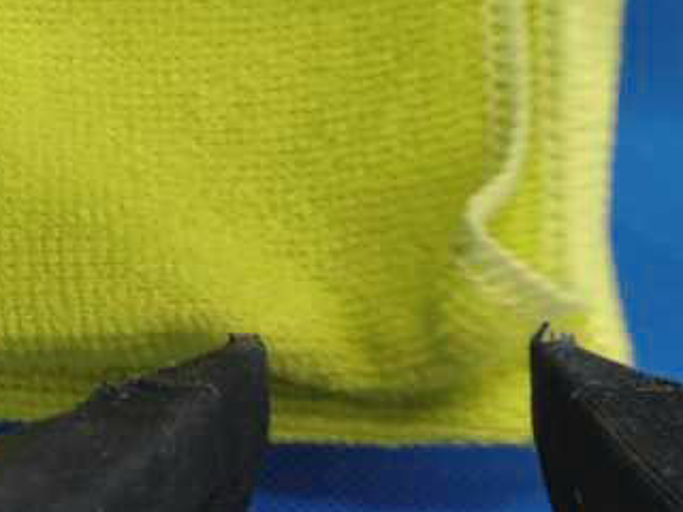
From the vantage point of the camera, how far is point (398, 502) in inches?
6.68

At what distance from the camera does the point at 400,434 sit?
0.16m

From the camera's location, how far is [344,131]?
167mm

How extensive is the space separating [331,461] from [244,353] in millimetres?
26

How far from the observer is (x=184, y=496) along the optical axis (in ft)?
0.41

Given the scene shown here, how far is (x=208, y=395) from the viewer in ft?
0.44

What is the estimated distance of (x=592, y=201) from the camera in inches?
6.47

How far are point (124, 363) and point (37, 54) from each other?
0.132 feet

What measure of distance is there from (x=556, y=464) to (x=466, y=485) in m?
0.02

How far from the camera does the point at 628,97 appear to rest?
0.585ft

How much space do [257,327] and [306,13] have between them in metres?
0.04

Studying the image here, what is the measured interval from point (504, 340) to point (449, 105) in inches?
1.15

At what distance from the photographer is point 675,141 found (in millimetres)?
176

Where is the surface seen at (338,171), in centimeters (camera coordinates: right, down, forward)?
(0.0, -1.0, 16.6)

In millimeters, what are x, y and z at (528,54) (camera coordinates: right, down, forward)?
(22, -24, 163)

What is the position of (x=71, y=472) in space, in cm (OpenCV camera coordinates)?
(-2.2, 1.7, 10.9)

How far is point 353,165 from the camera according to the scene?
166mm
